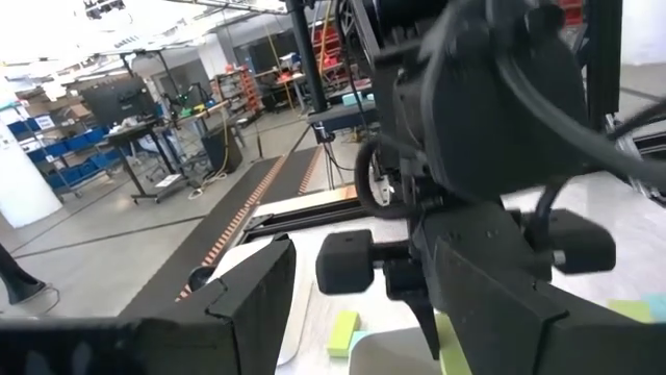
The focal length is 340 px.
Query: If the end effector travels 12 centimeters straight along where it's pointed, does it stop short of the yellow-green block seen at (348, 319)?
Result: yes
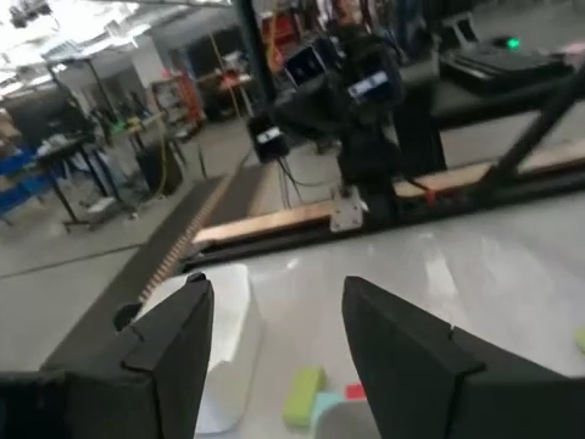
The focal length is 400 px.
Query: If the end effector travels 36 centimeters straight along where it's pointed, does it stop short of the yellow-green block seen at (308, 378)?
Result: no
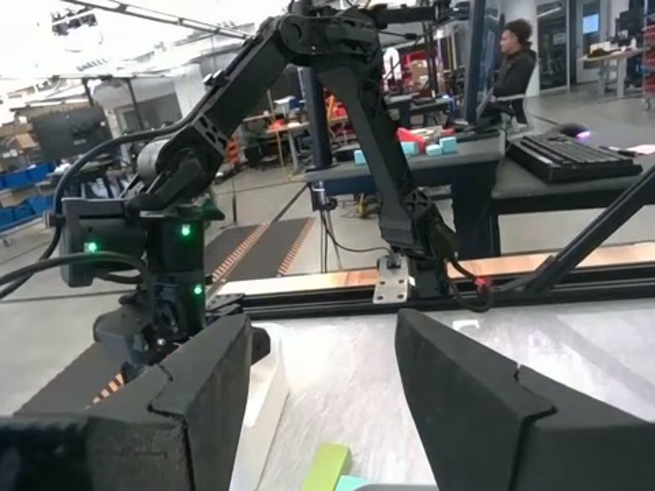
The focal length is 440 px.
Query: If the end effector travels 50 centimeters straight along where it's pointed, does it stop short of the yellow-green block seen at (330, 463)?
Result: no
